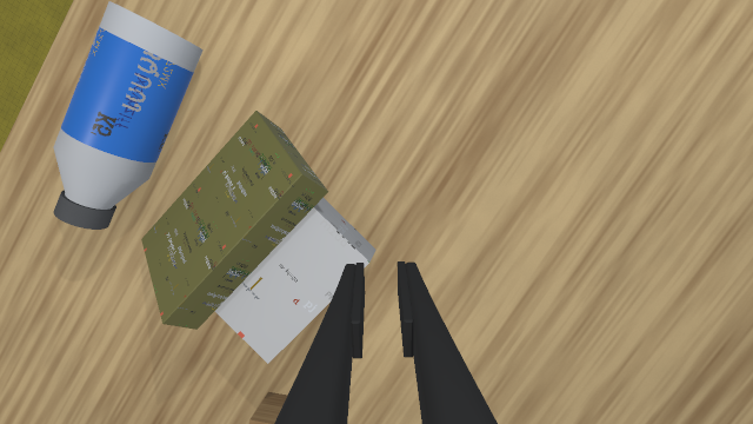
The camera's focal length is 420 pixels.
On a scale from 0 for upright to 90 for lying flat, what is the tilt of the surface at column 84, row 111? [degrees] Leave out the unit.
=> 82
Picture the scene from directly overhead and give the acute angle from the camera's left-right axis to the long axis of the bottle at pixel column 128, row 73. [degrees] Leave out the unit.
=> 64
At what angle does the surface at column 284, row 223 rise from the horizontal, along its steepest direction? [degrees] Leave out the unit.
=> 52
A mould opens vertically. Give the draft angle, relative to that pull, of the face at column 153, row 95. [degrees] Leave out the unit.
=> 32
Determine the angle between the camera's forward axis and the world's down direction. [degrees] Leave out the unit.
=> 7
